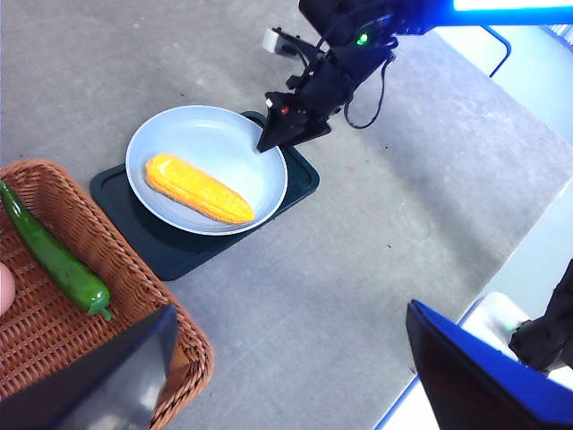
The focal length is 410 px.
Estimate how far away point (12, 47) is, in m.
0.578
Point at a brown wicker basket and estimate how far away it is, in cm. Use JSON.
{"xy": [47, 333], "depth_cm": 38.9}
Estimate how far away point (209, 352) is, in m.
0.371
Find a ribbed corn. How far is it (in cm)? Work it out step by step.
Position in the image: (170, 175)
Opposite edges: (147, 163), (252, 219)
Apparent size = √((252 - 147)² + (219 - 163)²) = 119 px
True size ≈ 14.5 cm
Depth = focal length · true size / apparent size = 410 · 14.5 / 119 = 50.0 cm
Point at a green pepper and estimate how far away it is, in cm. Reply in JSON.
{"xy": [82, 287], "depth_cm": 38.6}
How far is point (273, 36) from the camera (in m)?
0.493
